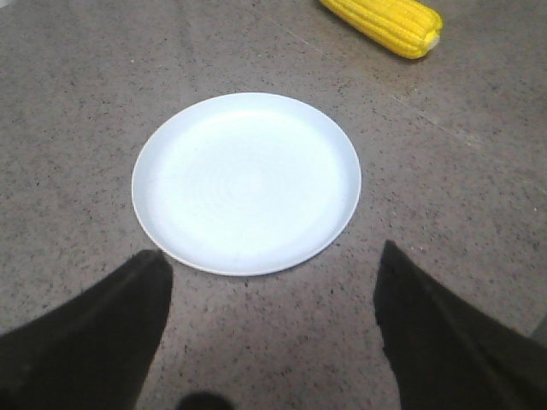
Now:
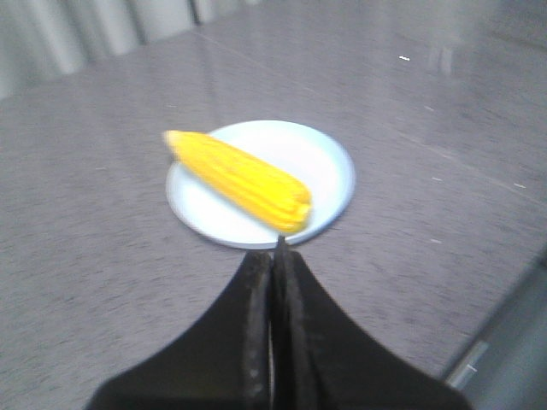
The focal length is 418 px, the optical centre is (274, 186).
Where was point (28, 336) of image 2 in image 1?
out of view
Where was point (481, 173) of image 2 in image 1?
[509, 169]
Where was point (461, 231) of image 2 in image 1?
[488, 250]
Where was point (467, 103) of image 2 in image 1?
[491, 68]
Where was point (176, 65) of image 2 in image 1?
out of view
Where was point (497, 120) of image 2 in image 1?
[527, 93]
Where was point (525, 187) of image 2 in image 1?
out of view
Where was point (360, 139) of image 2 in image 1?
[365, 116]
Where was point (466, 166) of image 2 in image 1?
[491, 159]
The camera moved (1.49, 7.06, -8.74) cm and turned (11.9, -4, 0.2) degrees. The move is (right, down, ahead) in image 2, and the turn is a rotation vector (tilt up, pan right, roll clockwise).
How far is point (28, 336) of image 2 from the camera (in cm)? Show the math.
Same point in image 1: out of view, so can't triangulate
Depth by eye ≈ 33.1 cm
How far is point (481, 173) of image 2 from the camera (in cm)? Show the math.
Same point in image 1: (509, 169)
Lens distortion: small
Corrected for the turn = (509, 169) rotated by (-11.9, 4, -0.2) degrees = (553, 257)
Shift in y = 257 - 173 = 84 px
Pixels from centre = 257 - 186 = 71 px
Depth = (focal length · move down - pixels from centre · move ahead) / shift = (418 · 7.06 - 71 · (-8.74)) / 84 = (2951.08 - (-620.54)) / 84 = 3571.62 / 84 = 42.5 cm
